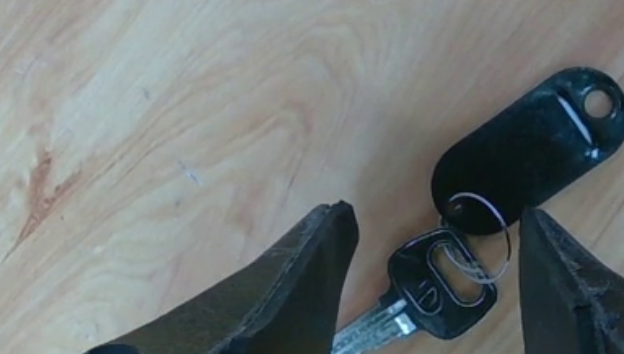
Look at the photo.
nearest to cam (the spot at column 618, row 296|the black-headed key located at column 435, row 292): the spot at column 618, row 296
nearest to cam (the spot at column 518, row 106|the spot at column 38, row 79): the spot at column 518, row 106
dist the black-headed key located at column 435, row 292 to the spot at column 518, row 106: 46 millimetres
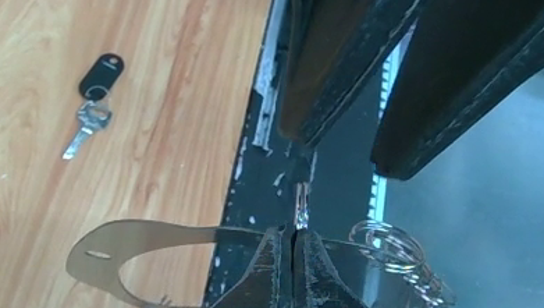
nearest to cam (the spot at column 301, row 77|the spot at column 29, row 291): the spot at column 301, row 77
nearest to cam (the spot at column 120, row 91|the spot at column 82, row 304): the spot at column 82, row 304
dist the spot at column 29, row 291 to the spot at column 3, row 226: 50 millimetres
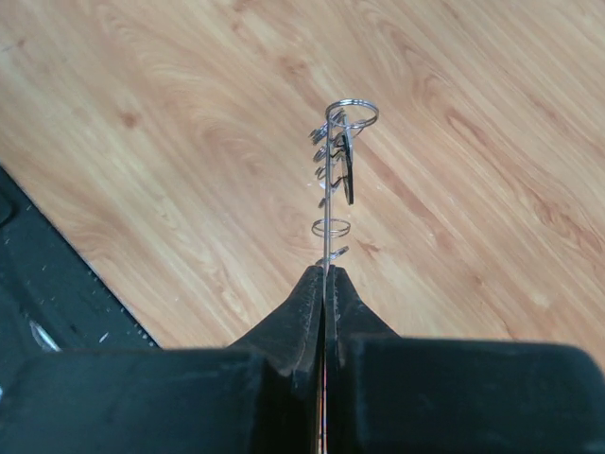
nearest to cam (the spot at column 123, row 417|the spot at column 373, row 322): the spot at column 123, row 417
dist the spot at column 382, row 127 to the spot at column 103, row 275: 300 millimetres
